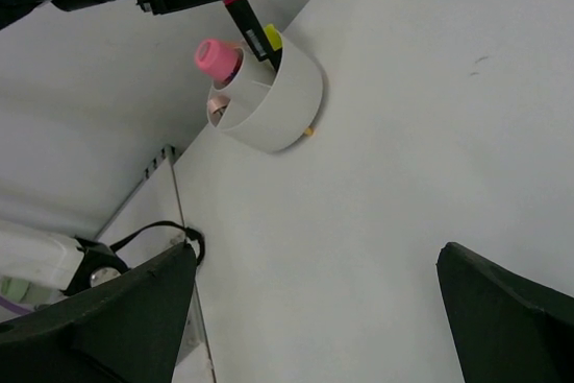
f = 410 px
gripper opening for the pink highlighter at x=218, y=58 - 5 cm
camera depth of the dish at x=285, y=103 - 49 cm
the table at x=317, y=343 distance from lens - 43 cm
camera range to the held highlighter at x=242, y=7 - 46 cm
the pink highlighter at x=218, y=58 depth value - 48 cm
